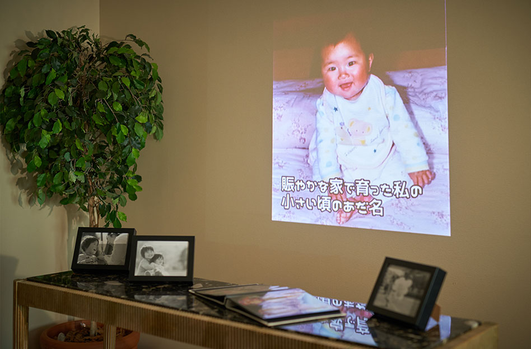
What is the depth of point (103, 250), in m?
2.230
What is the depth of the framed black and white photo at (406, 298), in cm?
154.0
